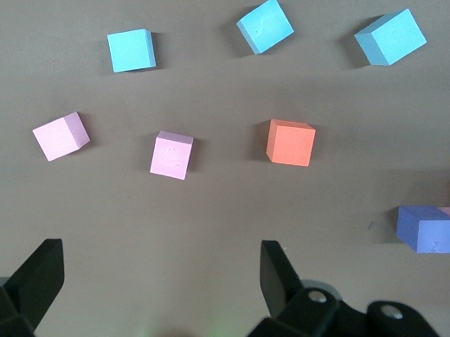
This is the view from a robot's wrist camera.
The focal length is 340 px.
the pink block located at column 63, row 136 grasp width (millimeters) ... 79
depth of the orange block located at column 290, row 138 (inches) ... 21
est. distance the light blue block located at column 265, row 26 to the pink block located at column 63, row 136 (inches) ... 15
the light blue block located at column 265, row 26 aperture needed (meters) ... 0.06
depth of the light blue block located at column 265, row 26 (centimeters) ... 50
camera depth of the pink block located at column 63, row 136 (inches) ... 22
